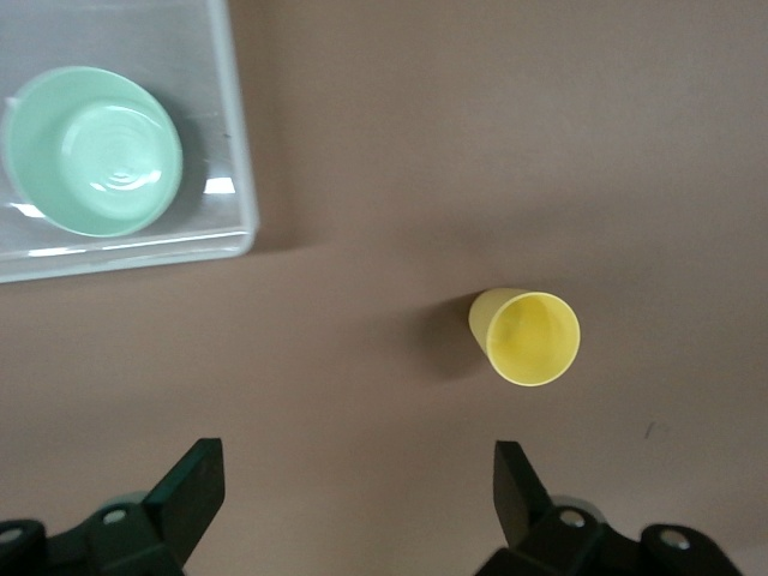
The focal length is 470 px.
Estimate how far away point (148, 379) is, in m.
0.412
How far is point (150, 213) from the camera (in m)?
0.373
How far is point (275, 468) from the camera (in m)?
0.441
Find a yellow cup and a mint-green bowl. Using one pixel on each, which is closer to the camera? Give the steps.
Yellow cup: pixel (526, 330), depth: about 42.4 cm
Mint-green bowl: pixel (91, 149), depth: about 37.6 cm
Comparison: 37.6 < 42.4
Answer: mint-green bowl
